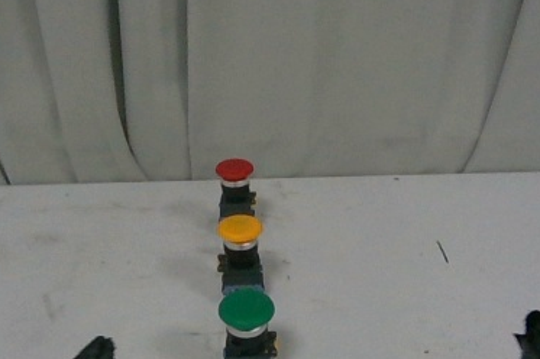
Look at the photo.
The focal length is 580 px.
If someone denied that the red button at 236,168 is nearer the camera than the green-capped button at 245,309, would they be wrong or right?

right

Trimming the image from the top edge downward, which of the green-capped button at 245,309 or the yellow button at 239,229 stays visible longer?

the green-capped button

